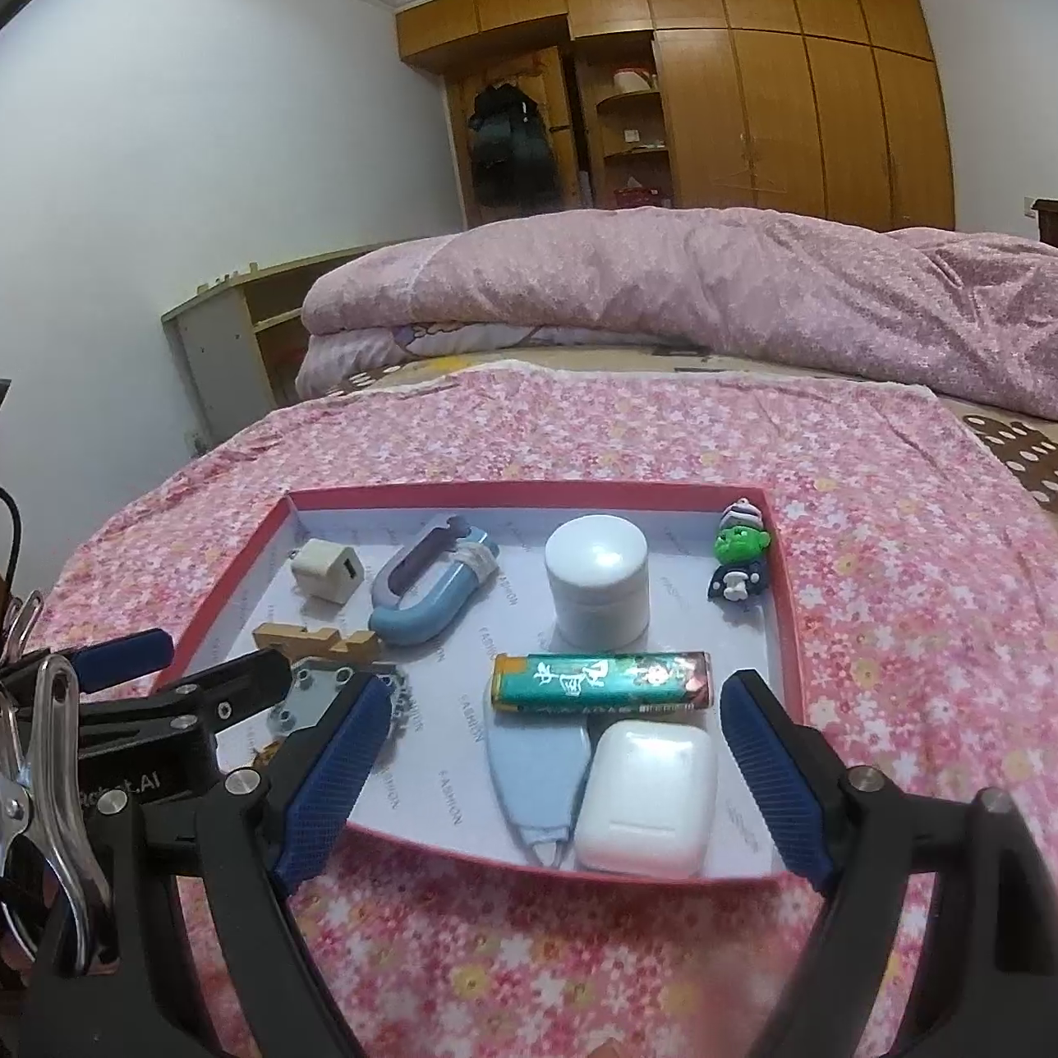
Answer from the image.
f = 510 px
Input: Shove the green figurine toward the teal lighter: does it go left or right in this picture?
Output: left
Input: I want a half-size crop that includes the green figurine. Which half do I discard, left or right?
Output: left
